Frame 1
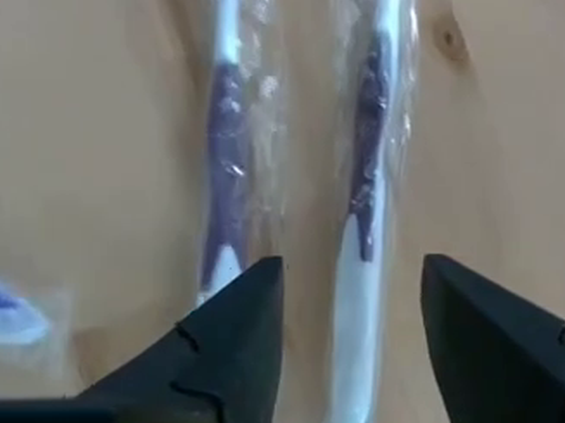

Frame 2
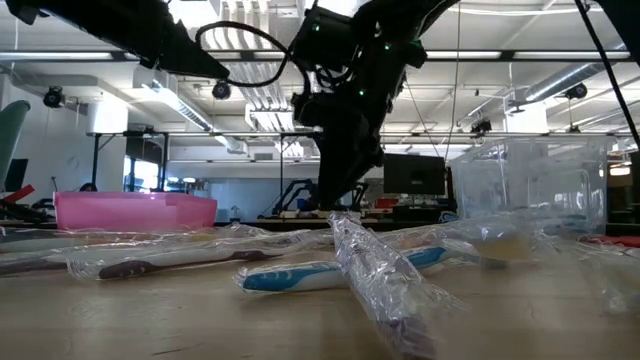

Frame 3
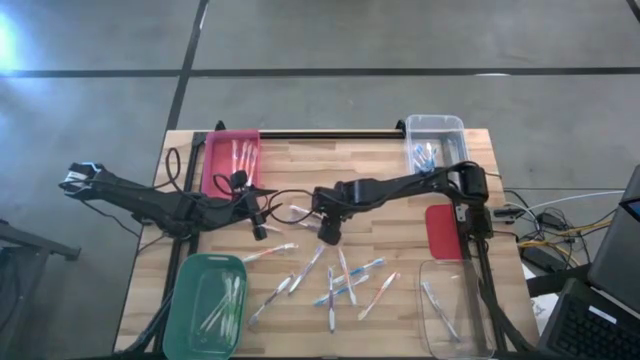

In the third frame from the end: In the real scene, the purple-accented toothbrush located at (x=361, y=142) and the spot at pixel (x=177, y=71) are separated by 6 centimetres, point to point.
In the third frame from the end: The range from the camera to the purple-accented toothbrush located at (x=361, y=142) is 15 centimetres.
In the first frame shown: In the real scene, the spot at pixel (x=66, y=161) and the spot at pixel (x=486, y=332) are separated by 13 centimetres, point to point.
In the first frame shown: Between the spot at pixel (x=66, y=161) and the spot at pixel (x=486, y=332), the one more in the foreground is the spot at pixel (x=486, y=332).
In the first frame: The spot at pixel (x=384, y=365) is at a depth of 15 centimetres.
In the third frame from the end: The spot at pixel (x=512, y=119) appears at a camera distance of 15 centimetres.
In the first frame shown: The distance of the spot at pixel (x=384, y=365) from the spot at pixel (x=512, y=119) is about 8 centimetres.
